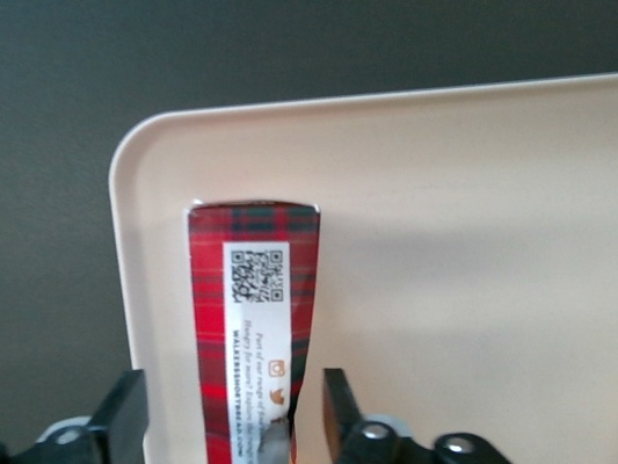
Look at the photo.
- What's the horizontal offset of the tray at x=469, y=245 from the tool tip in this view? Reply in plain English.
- 123 millimetres to the right, roughly.
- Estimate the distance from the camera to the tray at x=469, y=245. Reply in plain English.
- Maybe 240 millimetres.
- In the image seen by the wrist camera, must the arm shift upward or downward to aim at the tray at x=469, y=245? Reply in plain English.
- Move up in the image.
